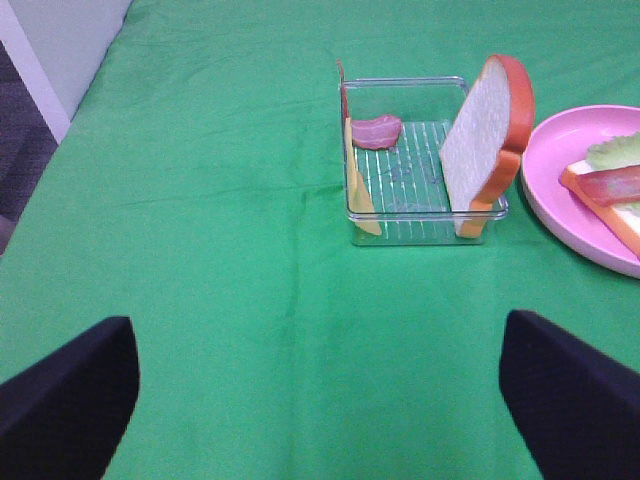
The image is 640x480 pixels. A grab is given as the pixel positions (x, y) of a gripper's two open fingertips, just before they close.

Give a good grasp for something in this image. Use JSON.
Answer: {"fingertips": [[331, 151], [360, 157]]}

